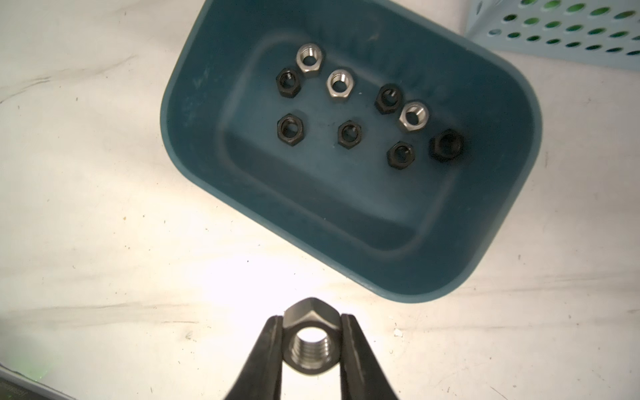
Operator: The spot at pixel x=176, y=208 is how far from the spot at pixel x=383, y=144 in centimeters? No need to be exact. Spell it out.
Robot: twenty-two centimetres
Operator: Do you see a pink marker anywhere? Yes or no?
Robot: no
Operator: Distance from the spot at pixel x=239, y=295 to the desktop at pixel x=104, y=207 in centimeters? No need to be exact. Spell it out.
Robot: seventeen centimetres
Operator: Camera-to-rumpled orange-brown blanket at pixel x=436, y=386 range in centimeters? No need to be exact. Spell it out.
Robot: not in frame
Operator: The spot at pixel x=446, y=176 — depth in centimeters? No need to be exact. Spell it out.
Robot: twenty-one centimetres
